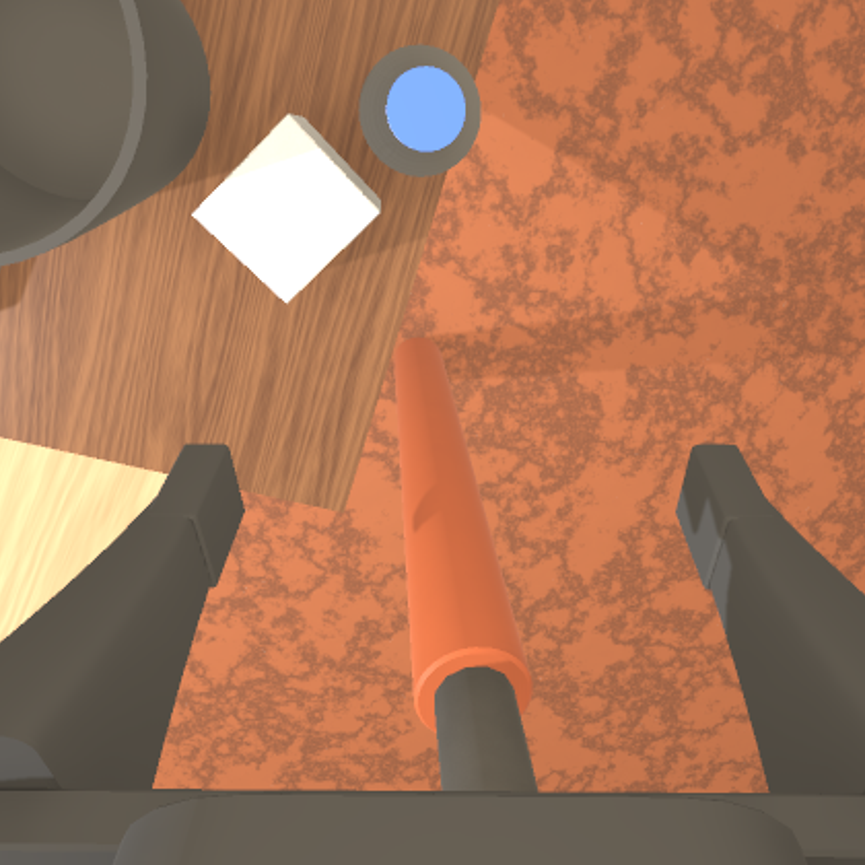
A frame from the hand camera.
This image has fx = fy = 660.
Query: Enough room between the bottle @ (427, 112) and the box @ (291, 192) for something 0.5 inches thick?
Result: yep
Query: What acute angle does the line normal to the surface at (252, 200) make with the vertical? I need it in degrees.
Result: 0
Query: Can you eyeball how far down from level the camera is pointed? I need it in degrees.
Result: 65
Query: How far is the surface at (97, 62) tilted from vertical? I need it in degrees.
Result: 90
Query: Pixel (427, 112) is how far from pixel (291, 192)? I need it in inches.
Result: 3.6
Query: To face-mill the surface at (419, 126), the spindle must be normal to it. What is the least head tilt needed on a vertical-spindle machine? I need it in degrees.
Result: 0
